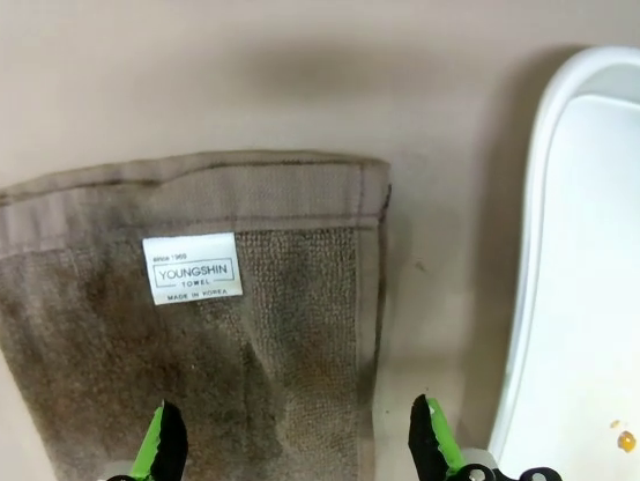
| sensor-to-white label distance | 13.8 cm. |
| the white label span across | 2.2 cm. |
